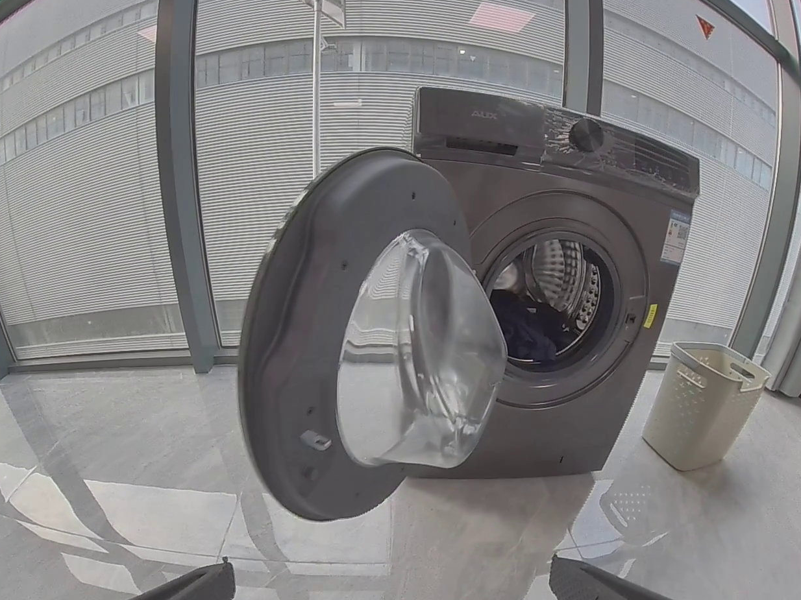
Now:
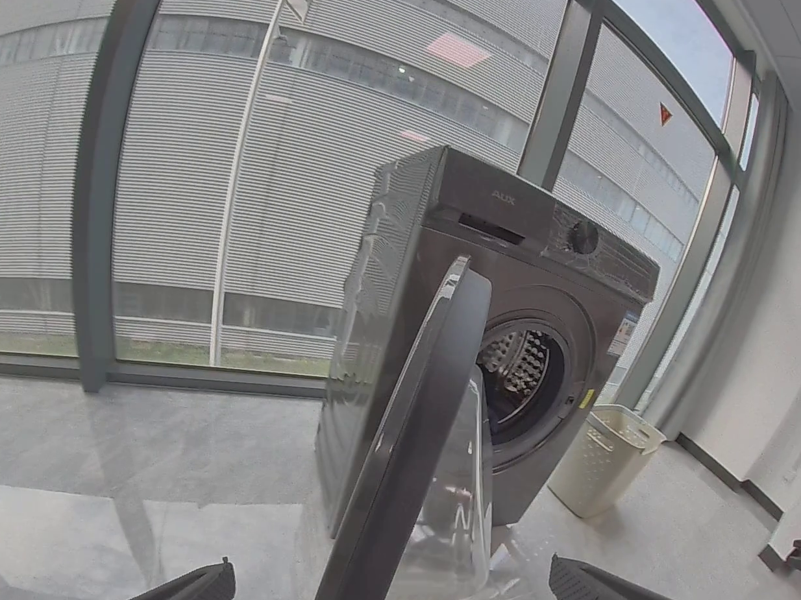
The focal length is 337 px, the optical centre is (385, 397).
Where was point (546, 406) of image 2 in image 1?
[603, 328]
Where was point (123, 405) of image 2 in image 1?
[229, 380]
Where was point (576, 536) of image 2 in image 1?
[672, 490]
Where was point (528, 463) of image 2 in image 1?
[595, 395]
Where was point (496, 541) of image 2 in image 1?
[575, 488]
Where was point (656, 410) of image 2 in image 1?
[775, 360]
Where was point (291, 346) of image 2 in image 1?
hidden
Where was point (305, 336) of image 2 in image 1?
hidden
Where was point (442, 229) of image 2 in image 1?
[434, 157]
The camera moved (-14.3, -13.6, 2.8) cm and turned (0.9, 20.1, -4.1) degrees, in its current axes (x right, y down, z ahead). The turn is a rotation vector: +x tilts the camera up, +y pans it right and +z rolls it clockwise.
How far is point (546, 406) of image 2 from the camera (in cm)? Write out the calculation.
Same point in image 1: (603, 328)
Lens distortion: too large to triangulate
Depth ≈ 73.9 cm
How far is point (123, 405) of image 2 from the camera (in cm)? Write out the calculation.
Same point in image 1: (229, 380)
Lens distortion: too large to triangulate
Depth ≈ 95.8 cm
